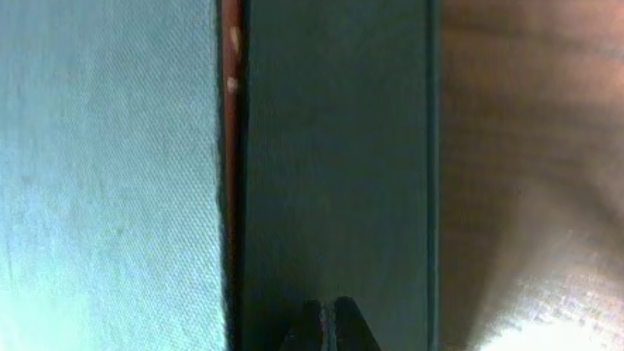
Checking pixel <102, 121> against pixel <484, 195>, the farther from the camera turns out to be pixel <484, 195>.
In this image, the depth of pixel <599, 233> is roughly 0.117 m.
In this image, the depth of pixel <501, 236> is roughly 0.133 m.
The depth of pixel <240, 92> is 0.088 m.
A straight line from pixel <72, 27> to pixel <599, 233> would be 0.149 m long.
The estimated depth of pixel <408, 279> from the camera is 0.128 m.
